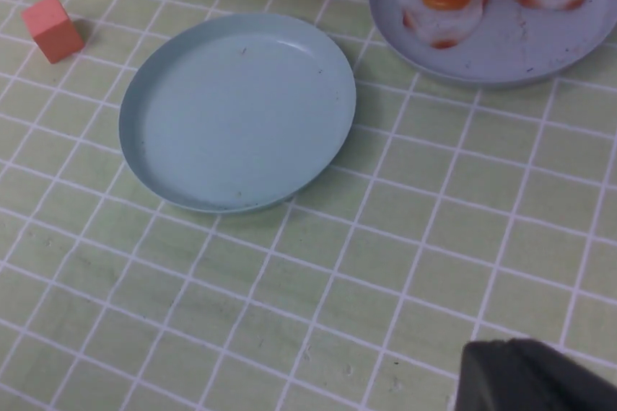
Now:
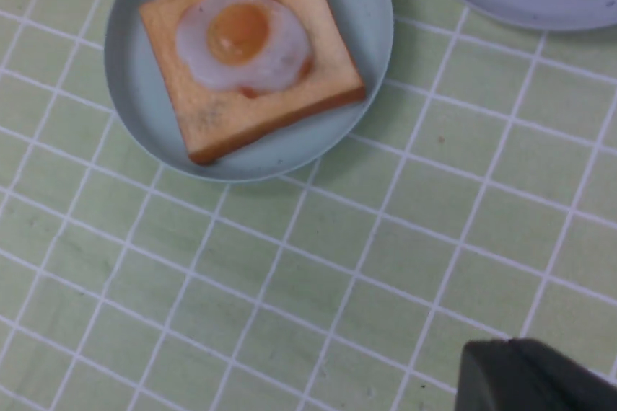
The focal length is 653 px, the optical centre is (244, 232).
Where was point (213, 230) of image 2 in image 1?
[210, 243]
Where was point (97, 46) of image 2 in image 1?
[117, 107]
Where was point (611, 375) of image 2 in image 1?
[560, 344]
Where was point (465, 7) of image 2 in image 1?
[417, 73]
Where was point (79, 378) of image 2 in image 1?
[80, 374]
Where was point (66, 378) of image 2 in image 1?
[68, 375]
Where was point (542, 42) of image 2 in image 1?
[478, 95]
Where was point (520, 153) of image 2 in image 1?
[467, 174]
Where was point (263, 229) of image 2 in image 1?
[253, 240]
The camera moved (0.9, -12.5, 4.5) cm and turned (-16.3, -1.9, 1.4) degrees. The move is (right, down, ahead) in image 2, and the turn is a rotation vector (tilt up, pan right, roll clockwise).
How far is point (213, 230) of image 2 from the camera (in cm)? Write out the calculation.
In image 1: (210, 243)
Lens distortion: small
With the camera's turn undone = (210, 243) rotated by (16.3, 1.9, -1.4) degrees = (229, 54)
Parallax in y = 54 − 230 = -176 px
Pixels from centre = 54 − 232 = -178 px
Depth = (focal length × move down − pixels from centre × move ahead) ÷ parallax = (653 × (-12.5) − (-178) × 4.5) ÷ (-176) = (-8162.5 − (-801)) ÷ (-176) = -7361.5 ÷ (-176) = 41.8 cm
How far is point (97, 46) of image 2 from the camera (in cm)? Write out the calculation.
In image 1: (117, 107)
Lens distortion: small
With the camera's turn undone = (117, 107) rotated by (16.3, 1.9, -1.4) degrees = (122, -98)
Parallax in y = -98 − 46 = -144 px
Pixels from centre = -98 − 232 = -330 px
Depth = (focal length × move down − pixels from centre × move ahead) ÷ parallax = (653 × (-12.5) − (-330) × 4.5) ÷ (-144) = (-8162.5 − (-1485)) ÷ (-144) = -6677.5 ÷ (-144) = 46.4 cm
